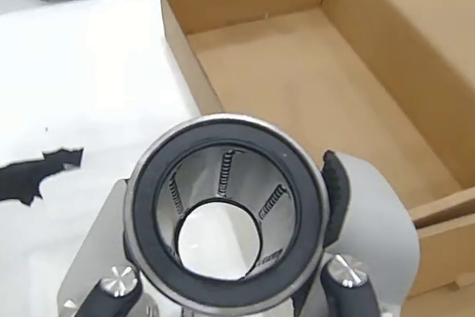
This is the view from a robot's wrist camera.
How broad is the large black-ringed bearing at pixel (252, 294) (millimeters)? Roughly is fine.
51 mm.
